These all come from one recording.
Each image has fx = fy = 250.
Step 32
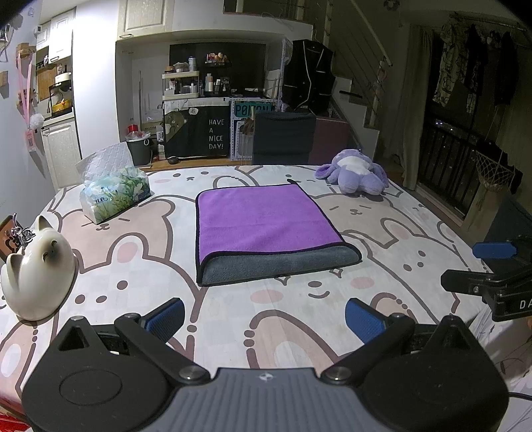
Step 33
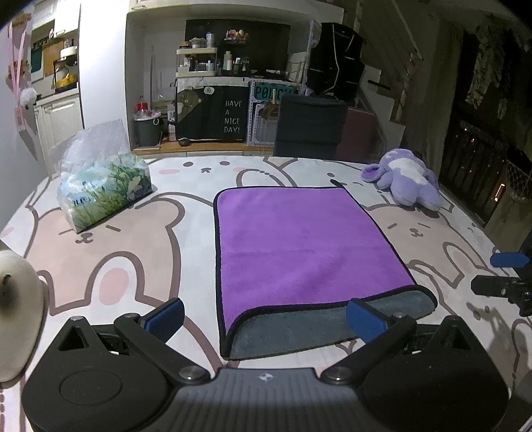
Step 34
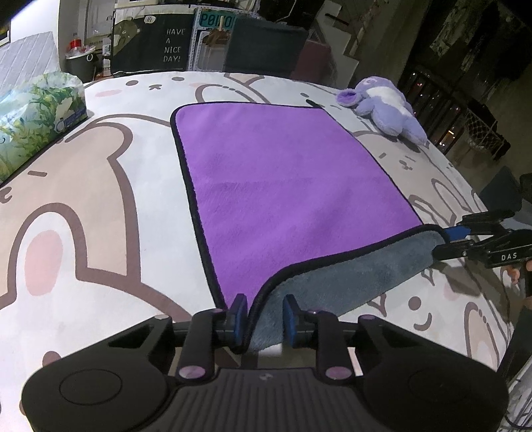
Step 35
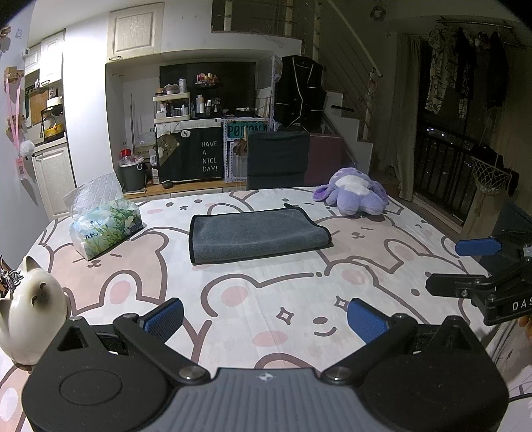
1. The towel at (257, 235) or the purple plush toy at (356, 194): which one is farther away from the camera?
The purple plush toy.
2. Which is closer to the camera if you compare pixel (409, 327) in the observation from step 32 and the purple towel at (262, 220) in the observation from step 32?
Pixel (409, 327) in the observation from step 32.
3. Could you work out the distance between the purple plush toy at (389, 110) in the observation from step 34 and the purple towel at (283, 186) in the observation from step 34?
Approximately 37.4 cm.
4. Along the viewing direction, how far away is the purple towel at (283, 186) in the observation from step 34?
Approximately 25.4 cm.
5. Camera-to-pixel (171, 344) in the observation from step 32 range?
Approximately 29.6 cm.
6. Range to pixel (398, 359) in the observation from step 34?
Approximately 6.1 cm.
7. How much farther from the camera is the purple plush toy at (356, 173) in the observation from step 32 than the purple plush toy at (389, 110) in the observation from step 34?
25.3 cm.
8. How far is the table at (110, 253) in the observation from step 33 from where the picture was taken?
Approximately 32.0 cm.
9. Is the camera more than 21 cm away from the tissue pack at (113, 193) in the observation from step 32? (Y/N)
Y.
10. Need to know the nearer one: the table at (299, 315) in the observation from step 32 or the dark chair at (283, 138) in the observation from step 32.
The table.
